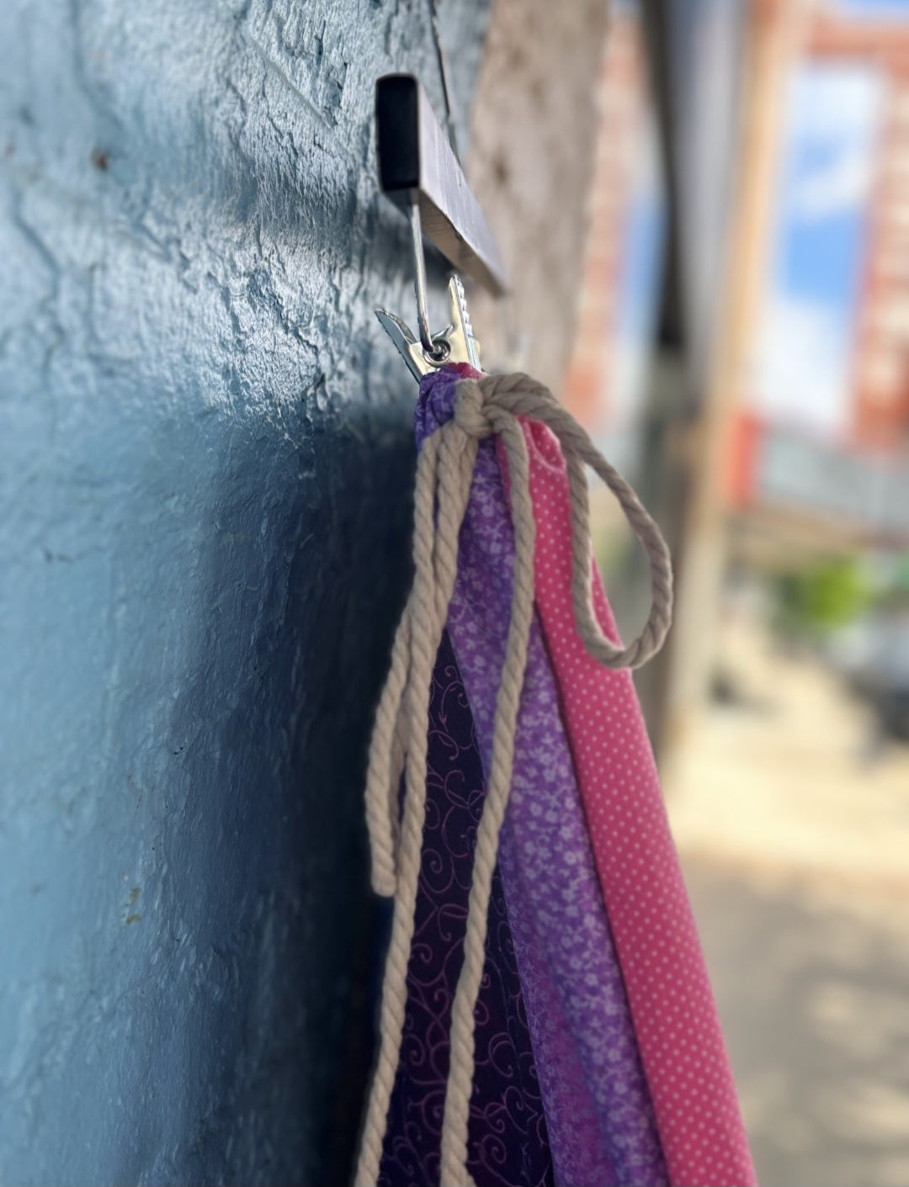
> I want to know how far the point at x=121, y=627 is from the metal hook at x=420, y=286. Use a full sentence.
Measured in 3D, the distance from the point at x=121, y=627 to the metal hook at x=420, y=286 is 14.2 cm.
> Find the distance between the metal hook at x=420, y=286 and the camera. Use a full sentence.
Measured from the camera, the metal hook at x=420, y=286 is 44.3 cm away.
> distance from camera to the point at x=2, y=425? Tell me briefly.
The depth at the point at x=2, y=425 is 32.5 cm.
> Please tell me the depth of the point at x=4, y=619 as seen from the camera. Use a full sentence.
The estimated depth of the point at x=4, y=619 from the camera is 32.9 cm.
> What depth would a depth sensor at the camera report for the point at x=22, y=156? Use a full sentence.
The point at x=22, y=156 lies at roughly 32.0 cm from the camera.
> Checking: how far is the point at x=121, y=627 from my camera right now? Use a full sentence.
The distance from the camera to the point at x=121, y=627 is 36.1 cm.
